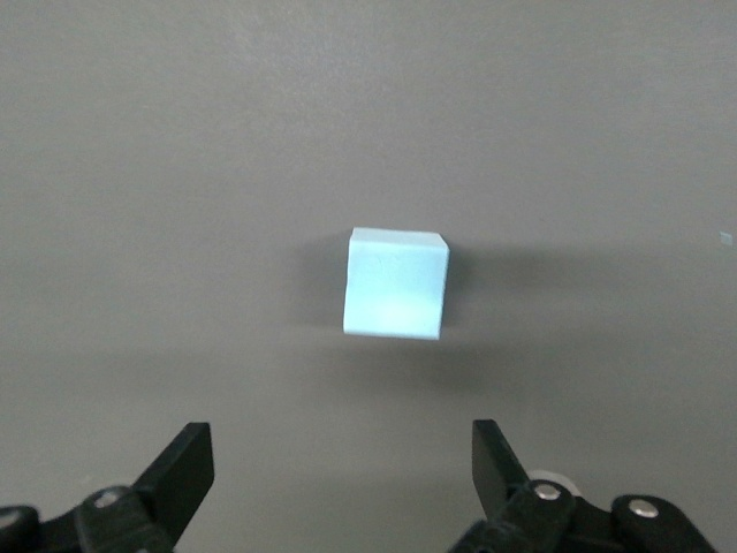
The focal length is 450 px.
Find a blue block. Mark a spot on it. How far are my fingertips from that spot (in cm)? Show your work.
Where the fingertips would meet: at (344, 450), depth ≈ 16.4 cm
Blue block: at (397, 267), depth ≈ 25.7 cm
Forward = object depth − fingertip depth = 25.7 − 16.4 = 9.3 cm
Right of the fingertips ≈ 2.5 cm
Down from the fingertips ≈ -7.0 cm
Straight-line distance = √(forward² + right² + down²) = √(9.3² + 2.5² + (-7.0)²) = 11.9 cm
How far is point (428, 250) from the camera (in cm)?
25.5
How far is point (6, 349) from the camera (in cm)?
35.4
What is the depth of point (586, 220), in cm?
31.7
